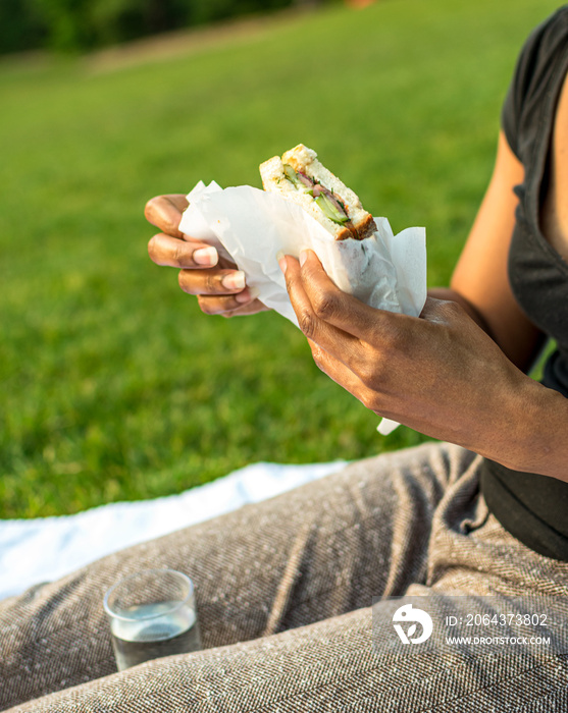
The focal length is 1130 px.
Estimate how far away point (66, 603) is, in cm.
76.1
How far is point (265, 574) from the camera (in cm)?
78.1
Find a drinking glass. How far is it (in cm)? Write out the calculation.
Pixel: (152, 616)
Edge pixels: (116, 664), (187, 576)
Apparent size = sqrt((187 - 116)^2 + (664 - 576)^2) = 113 px
Real size ≈ 7.5 cm
Depth = focal length * real size / apparent size = 1130 * 7.5 / 113 = 75.0 cm
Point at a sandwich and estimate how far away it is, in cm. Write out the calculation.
Pixel: (317, 193)
Edge pixels: (271, 158), (371, 234)
Apparent size = sqrt((371 - 271)^2 + (234 - 158)^2) = 126 px
Real size ≈ 8.0 cm
Depth = focal length * real size / apparent size = 1130 * 8.0 / 126 = 71.7 cm
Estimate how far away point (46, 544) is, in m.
1.089
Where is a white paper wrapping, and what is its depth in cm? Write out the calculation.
Pixel: (296, 230)
Edge pixels: (186, 210), (424, 289)
Apparent size = sqrt((424 - 186)^2 + (289 - 210)^2) = 251 px
Real size ≈ 15.7 cm
Depth = focal length * real size / apparent size = 1130 * 15.7 / 251 = 70.7 cm
